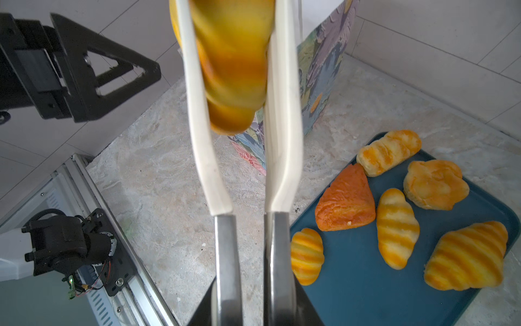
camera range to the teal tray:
330 mm
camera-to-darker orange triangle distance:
338 mm
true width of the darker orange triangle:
104 mm
